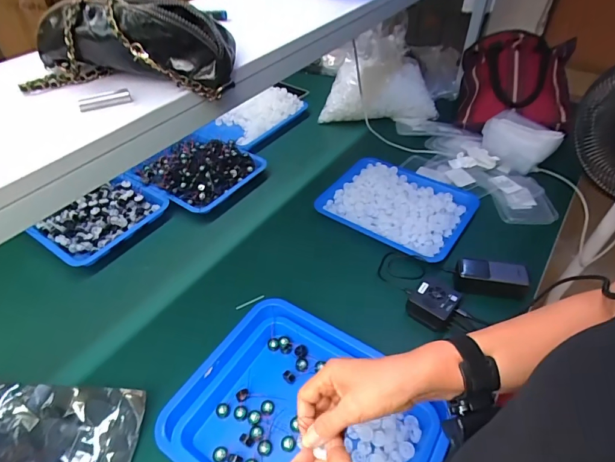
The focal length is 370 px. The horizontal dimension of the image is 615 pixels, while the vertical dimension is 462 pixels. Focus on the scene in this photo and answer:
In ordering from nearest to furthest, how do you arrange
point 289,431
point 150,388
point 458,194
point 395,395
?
point 395,395 → point 289,431 → point 150,388 → point 458,194

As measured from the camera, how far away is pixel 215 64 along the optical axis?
0.434 metres

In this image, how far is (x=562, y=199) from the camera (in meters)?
0.960

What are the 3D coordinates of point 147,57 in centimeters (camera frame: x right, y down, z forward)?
(-17.5, -19.0, 41.5)

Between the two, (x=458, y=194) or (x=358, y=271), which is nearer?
(x=358, y=271)

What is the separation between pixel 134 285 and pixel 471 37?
140.7 centimetres

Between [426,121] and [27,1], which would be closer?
[426,121]

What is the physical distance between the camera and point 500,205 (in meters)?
0.900

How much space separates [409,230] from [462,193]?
0.598 feet

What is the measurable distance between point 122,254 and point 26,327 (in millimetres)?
221

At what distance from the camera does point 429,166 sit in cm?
99.3

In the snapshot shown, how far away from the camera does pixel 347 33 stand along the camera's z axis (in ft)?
2.320

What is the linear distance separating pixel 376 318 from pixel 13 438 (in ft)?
1.988

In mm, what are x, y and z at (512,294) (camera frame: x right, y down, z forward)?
(396, 123, 708)

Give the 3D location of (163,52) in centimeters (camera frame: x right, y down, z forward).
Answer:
(-16.1, -20.0, 42.5)

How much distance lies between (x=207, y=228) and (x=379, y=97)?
0.598 meters

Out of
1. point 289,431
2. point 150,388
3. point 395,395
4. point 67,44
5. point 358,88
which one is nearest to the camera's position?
point 395,395

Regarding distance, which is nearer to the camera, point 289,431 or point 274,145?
point 289,431

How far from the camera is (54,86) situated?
0.462 metres

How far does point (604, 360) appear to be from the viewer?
25.5 centimetres

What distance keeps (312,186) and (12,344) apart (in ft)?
2.410

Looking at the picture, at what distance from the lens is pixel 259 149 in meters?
1.019

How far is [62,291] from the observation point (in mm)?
781
